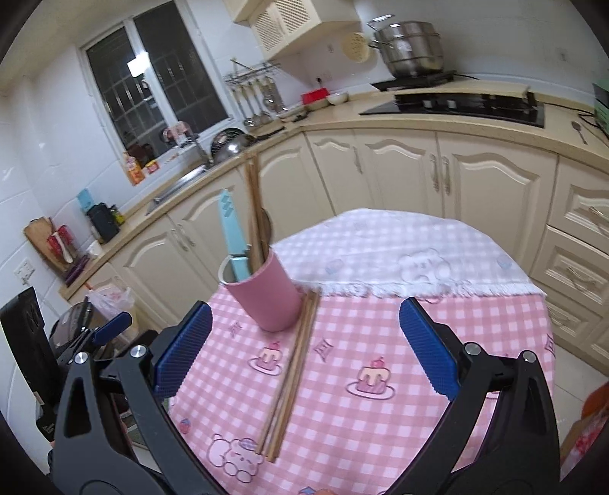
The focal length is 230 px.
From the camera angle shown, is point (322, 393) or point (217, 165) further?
point (217, 165)

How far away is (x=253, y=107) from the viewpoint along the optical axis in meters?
1.59

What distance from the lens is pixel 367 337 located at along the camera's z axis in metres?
0.27

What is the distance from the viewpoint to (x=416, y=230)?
37.8 cm

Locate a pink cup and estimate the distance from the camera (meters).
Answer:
(266,295), 0.288 meters

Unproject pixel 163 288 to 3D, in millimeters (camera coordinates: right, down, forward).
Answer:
(-803, 300, 1115)

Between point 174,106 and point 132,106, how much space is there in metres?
0.35

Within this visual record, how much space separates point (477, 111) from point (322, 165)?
36.10 inches

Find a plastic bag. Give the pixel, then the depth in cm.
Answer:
(110, 299), 85.5 cm

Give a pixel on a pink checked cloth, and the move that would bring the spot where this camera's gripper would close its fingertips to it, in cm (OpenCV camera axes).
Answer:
(380,342), offset (8.9, 9.6, 12.6)

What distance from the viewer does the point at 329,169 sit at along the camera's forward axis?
1304 mm

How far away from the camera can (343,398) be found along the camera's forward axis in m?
0.21

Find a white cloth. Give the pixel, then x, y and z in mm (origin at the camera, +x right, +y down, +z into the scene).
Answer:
(400,251), at (151, 27, 359)

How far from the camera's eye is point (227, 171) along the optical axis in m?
1.12

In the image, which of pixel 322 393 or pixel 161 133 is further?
pixel 161 133

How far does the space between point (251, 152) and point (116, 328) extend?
1.11 m

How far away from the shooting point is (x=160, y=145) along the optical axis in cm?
140.7

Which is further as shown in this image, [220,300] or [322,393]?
[220,300]

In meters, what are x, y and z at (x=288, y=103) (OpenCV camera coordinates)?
(-0.147, -1.072, 1.713)

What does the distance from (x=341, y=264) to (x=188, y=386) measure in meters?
0.33

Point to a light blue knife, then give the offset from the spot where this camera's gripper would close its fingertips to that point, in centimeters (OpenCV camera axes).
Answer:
[232,237], offset (-10.9, -3.2, 20.2)

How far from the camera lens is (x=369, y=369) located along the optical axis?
0.23 meters
